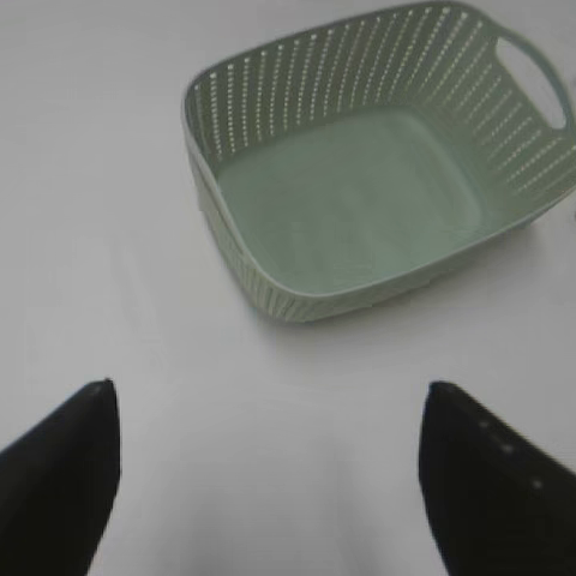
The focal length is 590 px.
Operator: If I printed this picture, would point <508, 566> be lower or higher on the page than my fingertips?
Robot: lower
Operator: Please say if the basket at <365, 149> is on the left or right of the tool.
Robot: right
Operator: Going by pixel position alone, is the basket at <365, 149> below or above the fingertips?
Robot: above
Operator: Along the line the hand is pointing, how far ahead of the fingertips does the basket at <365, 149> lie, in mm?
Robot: 345
